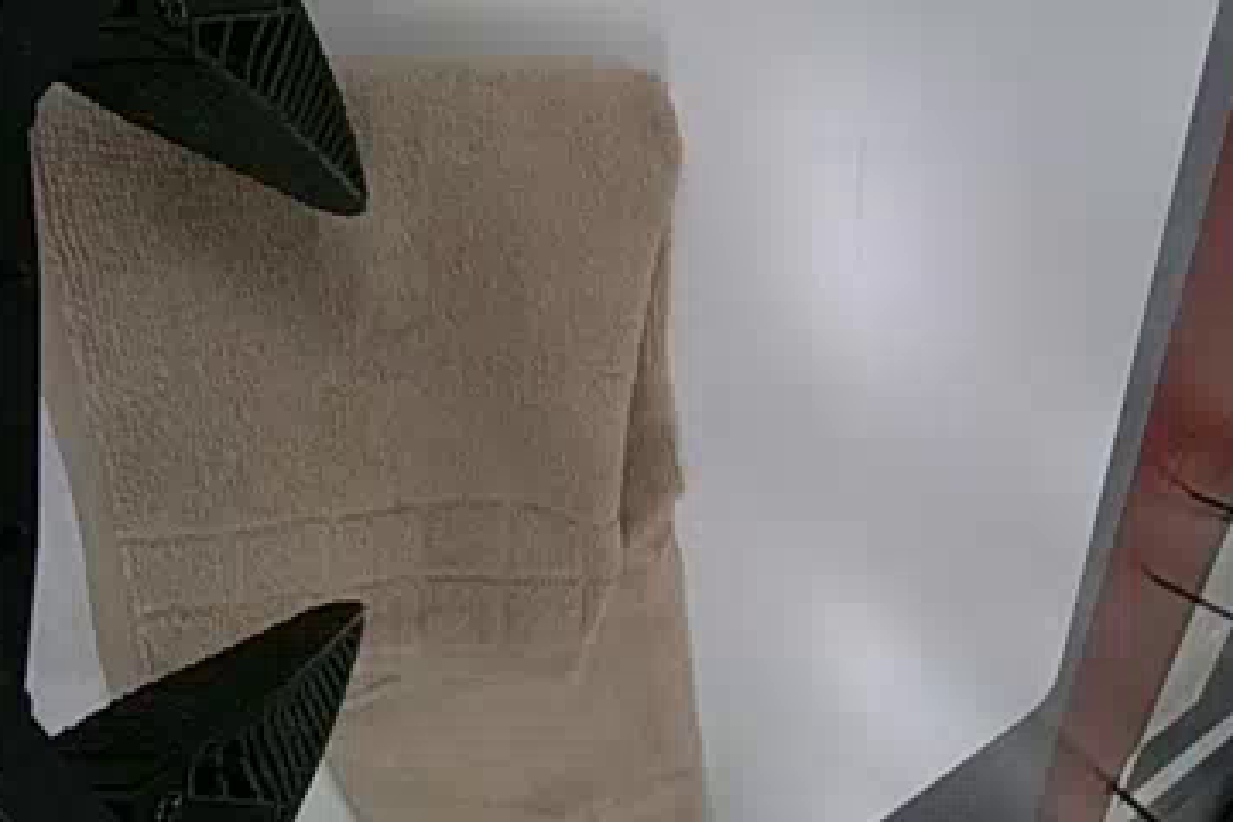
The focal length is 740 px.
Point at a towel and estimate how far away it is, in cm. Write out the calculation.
Position in the image: (361, 395)
Edges: (66, 456), (672, 435)
Apparent size = √((672 - 66)² + (456 - 435)²) = 606 px
Physical size ≈ 18.5 cm
Distance from the camera = focal length × physical size / apparent size = 740 × 18.5 / 606 = 22.6 cm
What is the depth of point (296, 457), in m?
0.22
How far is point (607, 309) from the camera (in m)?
0.24
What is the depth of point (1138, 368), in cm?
224.8
